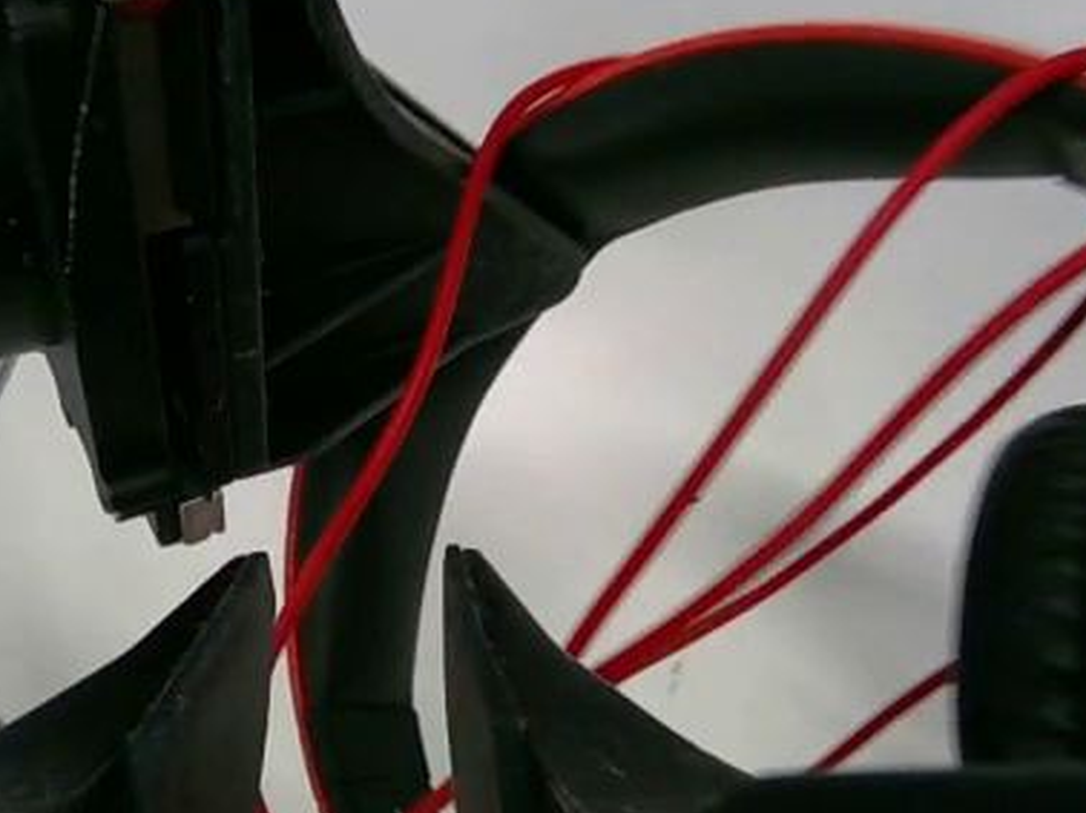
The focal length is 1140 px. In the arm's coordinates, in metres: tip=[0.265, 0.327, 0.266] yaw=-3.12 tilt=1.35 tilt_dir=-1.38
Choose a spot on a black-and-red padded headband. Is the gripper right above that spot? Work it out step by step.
Black-and-red padded headband: at (782, 104)
Going straight down, the gripper lands at: (868, 762)
Gap right in the image ≈ 0.056 m, after correcting for the viewing angle (in raw pixels, the point is left of the landing spot)
Gap up in the image ≈ 0.069 m
Image right, in the arm's axes = (cos(yaw), sin(yaw)) = (cos(-3.12), sin(-3.12)) = (-1.000, -0.022)
Image up, in the arm's axes = (-sin(yaw), cos(yaw)) = (0.022, -1.000)
Move = gap right * image right + gap up * image up = 0.056 * (-1.000, -0.022) + 0.069 * (0.022, -1.000) = (-0.054, -0.070) m
New position = tip + move = (0.265, 0.327) + (-0.054, -0.070) = (0.211, 0.257) m
Distance to move = sqrt((-0.054)^2 + (-0.070)^2) = 0.088 m
Lined up (within 0.02 m)? 0.088 >= 0.02, so no
